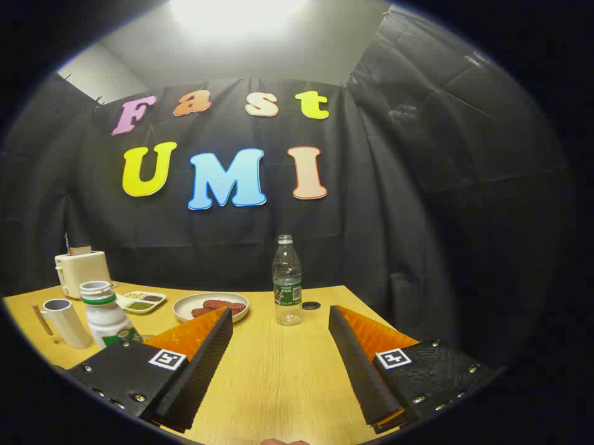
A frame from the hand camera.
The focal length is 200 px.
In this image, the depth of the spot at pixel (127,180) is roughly 27 in.
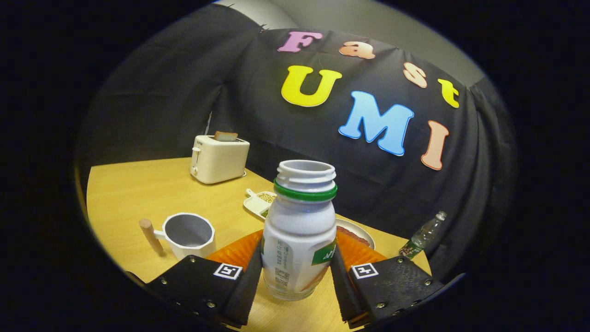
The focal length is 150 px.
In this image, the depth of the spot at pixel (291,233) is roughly 3 in.
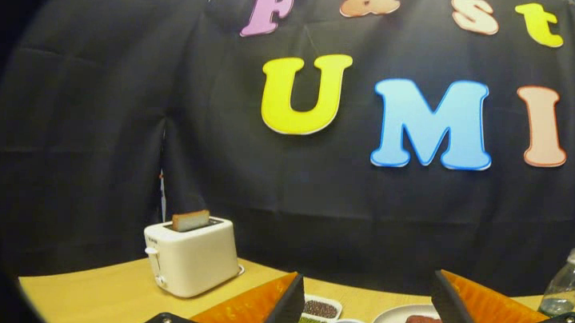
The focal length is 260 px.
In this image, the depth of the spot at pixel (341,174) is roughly 28 in.
